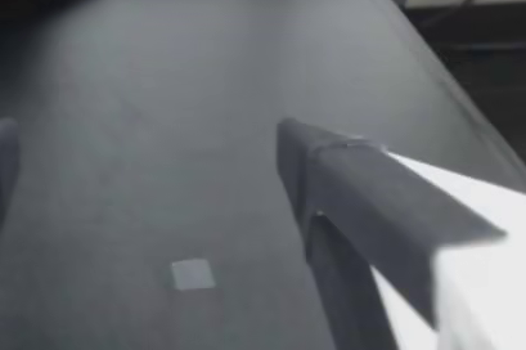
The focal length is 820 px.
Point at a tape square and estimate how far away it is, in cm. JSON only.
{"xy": [193, 274], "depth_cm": 40.1}
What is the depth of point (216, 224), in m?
0.429
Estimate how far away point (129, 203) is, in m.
0.438
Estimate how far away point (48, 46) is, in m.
0.559
